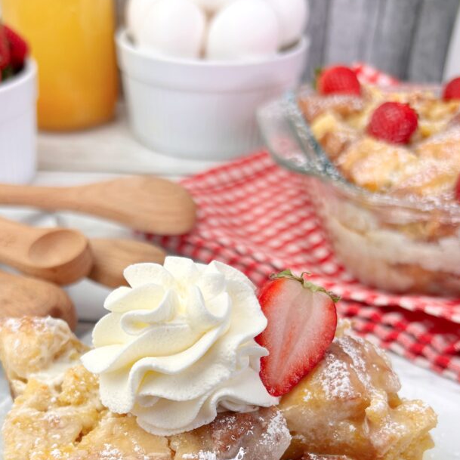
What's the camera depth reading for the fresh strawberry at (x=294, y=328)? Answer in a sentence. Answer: It's about 362 millimeters away.
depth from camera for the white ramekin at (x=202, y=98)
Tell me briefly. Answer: 597 millimeters from the camera.
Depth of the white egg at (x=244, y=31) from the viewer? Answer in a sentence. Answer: The depth is 576 millimeters.
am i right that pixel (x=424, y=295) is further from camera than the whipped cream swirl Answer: yes
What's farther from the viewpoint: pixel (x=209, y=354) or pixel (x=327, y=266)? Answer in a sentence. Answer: Pixel (x=327, y=266) is deeper.
